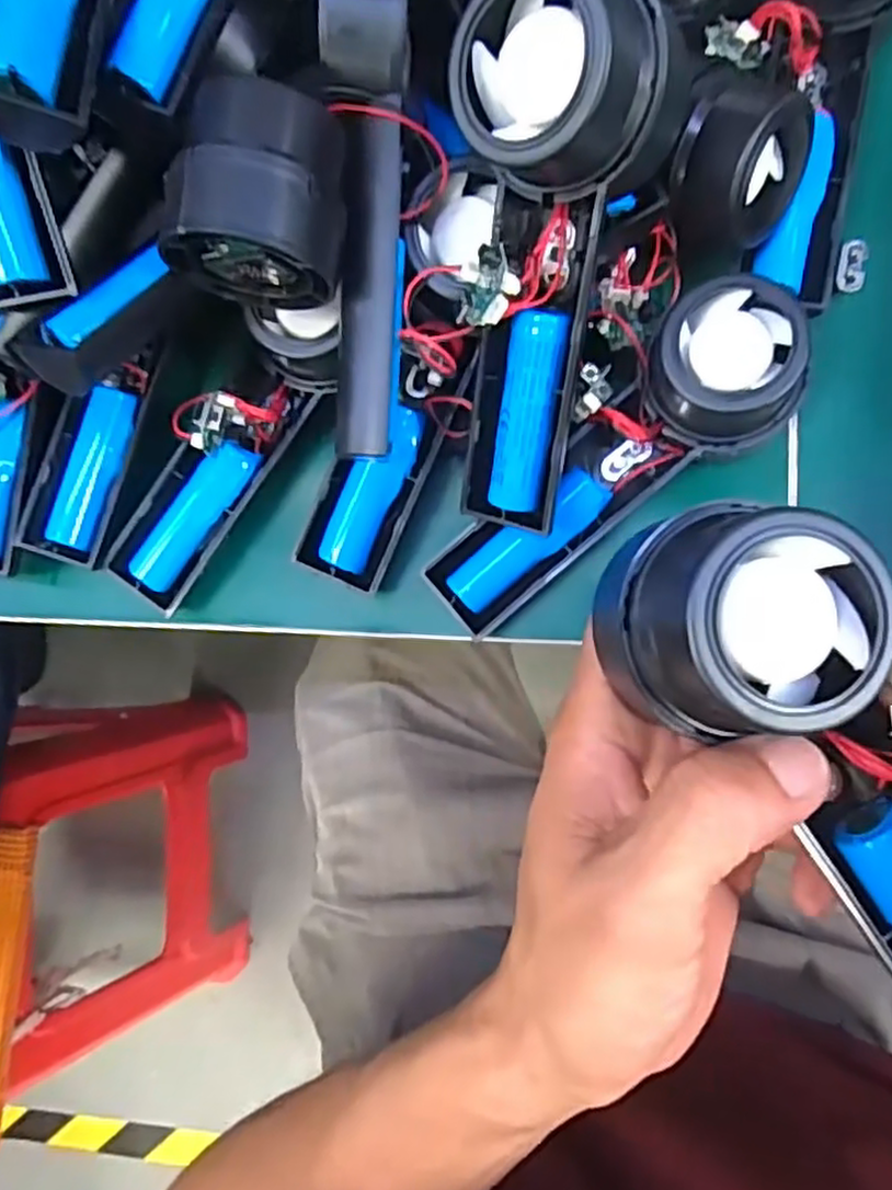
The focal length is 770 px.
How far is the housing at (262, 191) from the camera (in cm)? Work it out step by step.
Endpoints: (254, 75), (254, 304)
True size: about 7.1 cm
Size in pixels = 304 - 75 = 229 px
Depth = focal length * true size / size in pixels = 770 * 7.1 / 229 = 23.9 cm
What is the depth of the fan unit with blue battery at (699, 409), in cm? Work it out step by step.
Endpoints: (793, 295), (475, 635)
True size: about 17.2 cm
Size in pixels = sqrt((793 - 475)^2 + (635 - 295)^2) = 466 px
Depth = focal length * true size / size in pixels = 770 * 17.2 / 466 = 28.4 cm
